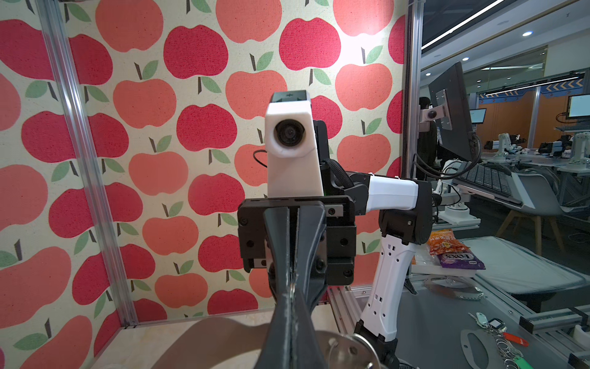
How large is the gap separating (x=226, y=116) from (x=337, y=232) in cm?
57.7

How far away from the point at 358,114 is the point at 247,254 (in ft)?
2.041

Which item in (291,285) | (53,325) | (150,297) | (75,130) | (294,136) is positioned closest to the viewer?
(291,285)

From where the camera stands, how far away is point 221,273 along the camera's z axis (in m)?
0.746

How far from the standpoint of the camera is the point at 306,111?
0.141 meters

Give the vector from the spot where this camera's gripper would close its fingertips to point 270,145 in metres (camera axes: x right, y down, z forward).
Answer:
(-0.013, -0.075, 0.057)

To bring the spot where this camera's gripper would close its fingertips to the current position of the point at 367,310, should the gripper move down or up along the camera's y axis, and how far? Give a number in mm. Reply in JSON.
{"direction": "down", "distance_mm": 225}

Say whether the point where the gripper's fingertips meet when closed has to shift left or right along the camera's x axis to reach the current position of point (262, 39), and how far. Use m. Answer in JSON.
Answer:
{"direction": "left", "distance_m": 0.083}

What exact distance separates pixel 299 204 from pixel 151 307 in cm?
88.2

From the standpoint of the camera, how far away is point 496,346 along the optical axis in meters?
0.537

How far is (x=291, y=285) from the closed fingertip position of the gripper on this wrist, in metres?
0.016

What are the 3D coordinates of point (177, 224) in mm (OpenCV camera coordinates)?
(-385, 141, 705)

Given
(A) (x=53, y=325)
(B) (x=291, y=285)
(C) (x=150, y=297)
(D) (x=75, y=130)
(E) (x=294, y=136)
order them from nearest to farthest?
(B) (x=291, y=285) < (E) (x=294, y=136) < (A) (x=53, y=325) < (D) (x=75, y=130) < (C) (x=150, y=297)

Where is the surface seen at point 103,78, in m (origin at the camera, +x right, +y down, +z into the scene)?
(-0.555, -0.282, 0.611)

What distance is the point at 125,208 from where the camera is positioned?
26.98 inches

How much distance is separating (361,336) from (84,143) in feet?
2.962

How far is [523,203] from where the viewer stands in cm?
51.3

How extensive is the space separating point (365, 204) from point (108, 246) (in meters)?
0.817

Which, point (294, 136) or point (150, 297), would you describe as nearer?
point (294, 136)

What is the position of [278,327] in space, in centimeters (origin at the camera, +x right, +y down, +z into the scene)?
(-0.4, 4.6, 7.0)

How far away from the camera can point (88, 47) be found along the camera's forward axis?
59.5 cm

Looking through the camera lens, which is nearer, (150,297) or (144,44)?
(144,44)

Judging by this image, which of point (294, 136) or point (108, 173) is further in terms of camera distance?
point (108, 173)

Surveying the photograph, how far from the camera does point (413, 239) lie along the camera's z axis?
425mm

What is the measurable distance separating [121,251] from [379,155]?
94.3 cm

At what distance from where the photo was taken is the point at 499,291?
2.346 ft

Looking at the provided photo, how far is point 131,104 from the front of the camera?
24.73 inches
